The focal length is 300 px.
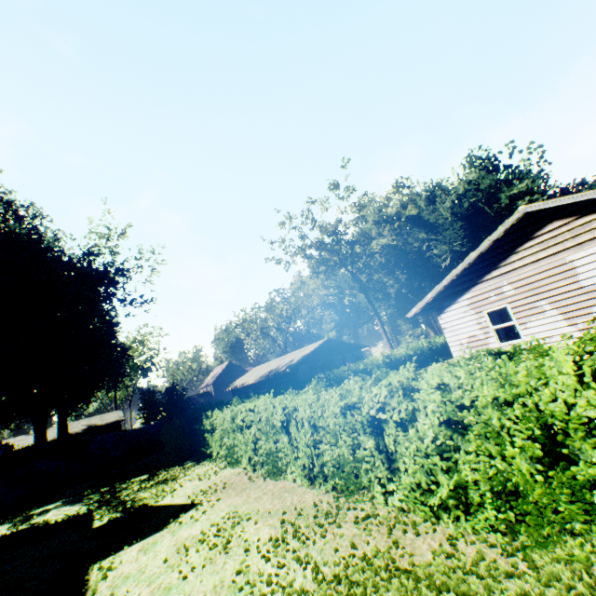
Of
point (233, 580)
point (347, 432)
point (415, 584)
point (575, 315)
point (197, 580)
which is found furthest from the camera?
point (575, 315)

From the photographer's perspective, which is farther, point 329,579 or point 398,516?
point 398,516

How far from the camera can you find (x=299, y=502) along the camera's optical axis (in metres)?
7.11

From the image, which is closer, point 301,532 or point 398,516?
point 398,516

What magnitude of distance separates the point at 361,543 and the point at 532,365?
385 cm

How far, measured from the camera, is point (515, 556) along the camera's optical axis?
3.73m

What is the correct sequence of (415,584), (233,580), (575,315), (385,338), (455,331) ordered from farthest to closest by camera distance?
(385,338) > (455,331) > (575,315) > (233,580) > (415,584)

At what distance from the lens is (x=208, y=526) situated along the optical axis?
7.27m

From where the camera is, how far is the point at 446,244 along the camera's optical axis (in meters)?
59.0

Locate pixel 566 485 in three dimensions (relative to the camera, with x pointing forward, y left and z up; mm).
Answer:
(3648, -3289, -2297)

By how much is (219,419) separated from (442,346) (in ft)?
95.6

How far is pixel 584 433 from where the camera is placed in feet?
11.1

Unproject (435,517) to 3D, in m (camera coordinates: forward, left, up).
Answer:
(4.94, -2.28, -3.63)

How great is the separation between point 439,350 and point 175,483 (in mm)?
30160

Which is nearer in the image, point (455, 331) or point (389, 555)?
point (389, 555)

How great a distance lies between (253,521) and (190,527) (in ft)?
6.40

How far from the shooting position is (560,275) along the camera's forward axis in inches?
427

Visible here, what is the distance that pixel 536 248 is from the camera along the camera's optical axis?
37.1 ft

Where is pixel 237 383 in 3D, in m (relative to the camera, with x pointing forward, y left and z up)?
(45.12, 9.24, -12.90)

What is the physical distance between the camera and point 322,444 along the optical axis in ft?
24.2

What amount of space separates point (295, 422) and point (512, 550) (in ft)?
18.4

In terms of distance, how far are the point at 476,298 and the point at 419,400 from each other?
400 inches

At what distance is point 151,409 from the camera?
158 ft
